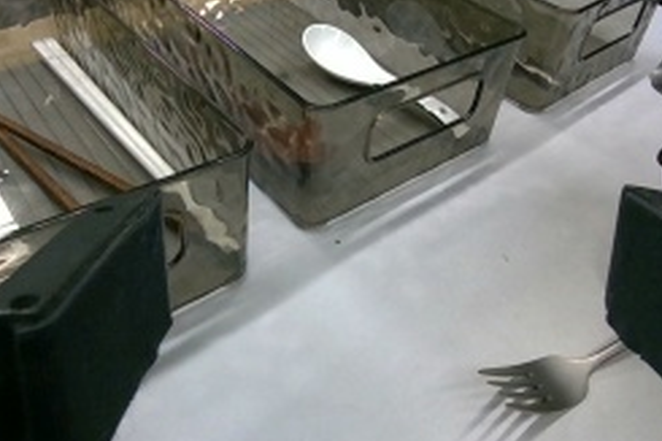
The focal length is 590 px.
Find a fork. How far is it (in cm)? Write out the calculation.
Position in the image: (544, 385)
Opposite edges: (551, 356), (563, 406)
Apparent size = √((563 − 551)² + (406 − 356)²) = 51 px
Actual size ≈ 2.0 cm
Depth = focal length × actual size ÷ apparent size = 590 × 2.0 ÷ 51 = 23.1 cm
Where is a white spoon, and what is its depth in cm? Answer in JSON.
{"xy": [336, 52], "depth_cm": 40.7}
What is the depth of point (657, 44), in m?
0.505
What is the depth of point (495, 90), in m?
0.338
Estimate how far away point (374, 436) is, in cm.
22.3
